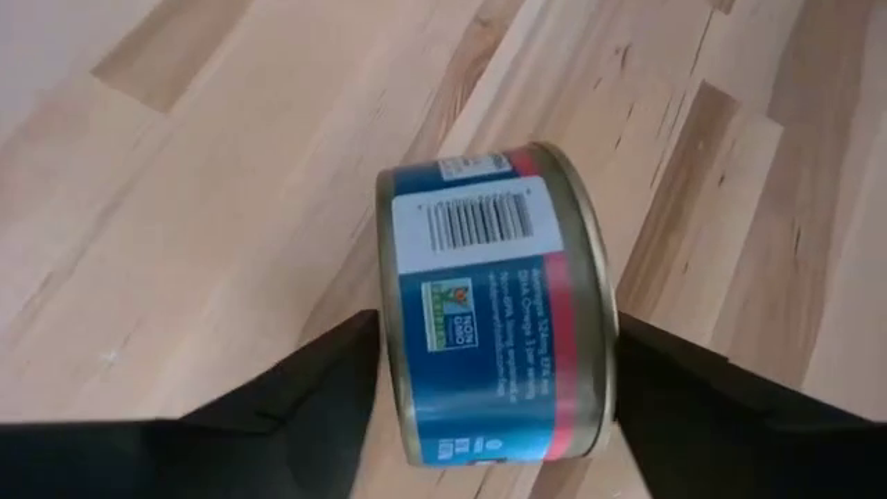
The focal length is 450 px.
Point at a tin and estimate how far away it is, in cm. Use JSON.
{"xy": [501, 325], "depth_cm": 8.6}
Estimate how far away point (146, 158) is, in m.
0.159
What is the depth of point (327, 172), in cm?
16.8
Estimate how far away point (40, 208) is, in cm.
15.1
